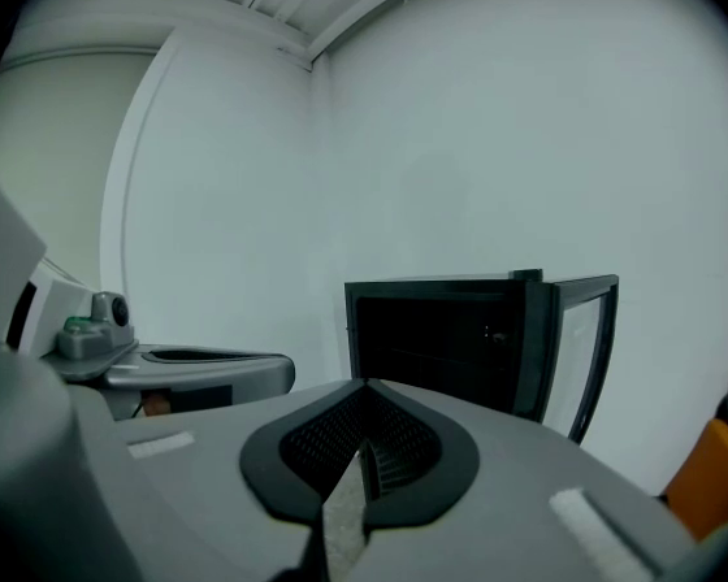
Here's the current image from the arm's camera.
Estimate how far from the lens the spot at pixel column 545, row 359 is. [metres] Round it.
Somewhere near 0.18 metres.

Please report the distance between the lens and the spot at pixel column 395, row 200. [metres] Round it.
About 0.80 metres from the camera.

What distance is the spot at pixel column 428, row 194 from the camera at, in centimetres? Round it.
The depth is 71 centimetres.

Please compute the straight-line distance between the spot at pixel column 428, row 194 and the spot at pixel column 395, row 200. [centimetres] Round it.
Just about 15 centimetres.

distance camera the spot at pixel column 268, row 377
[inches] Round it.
4 inches.

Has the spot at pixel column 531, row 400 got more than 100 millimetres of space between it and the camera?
yes

